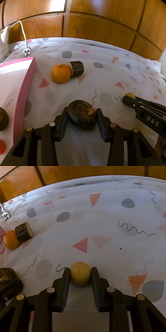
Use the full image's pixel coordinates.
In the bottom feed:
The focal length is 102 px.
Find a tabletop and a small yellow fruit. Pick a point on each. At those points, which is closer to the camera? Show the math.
Tabletop: at (115, 230), depth ≈ 15.4 cm
Small yellow fruit: at (80, 275), depth ≈ 10.7 cm
Depths: 10.7 < 15.4
Closer to the camera: small yellow fruit
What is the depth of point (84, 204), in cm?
20.4
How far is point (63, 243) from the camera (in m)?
0.162
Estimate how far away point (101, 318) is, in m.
0.085
